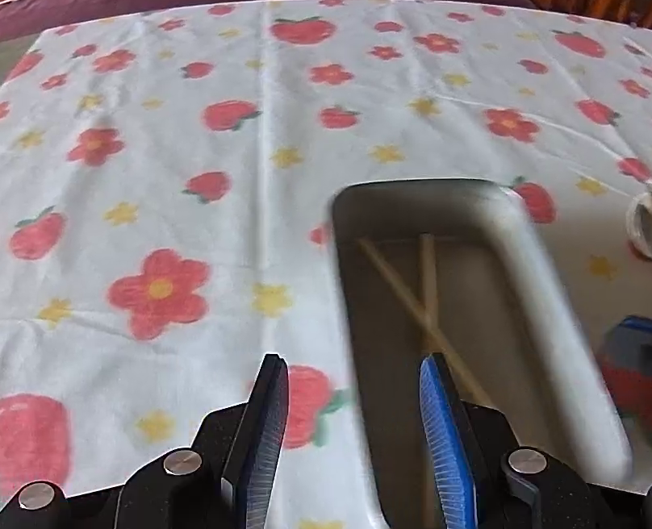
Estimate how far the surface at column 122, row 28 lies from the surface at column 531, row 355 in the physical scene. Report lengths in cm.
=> 62.1
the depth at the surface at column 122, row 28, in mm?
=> 575
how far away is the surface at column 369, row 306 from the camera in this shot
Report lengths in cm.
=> 30.5
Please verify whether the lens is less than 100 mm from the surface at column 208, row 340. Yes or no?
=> no
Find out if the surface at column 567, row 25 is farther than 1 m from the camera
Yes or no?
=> no
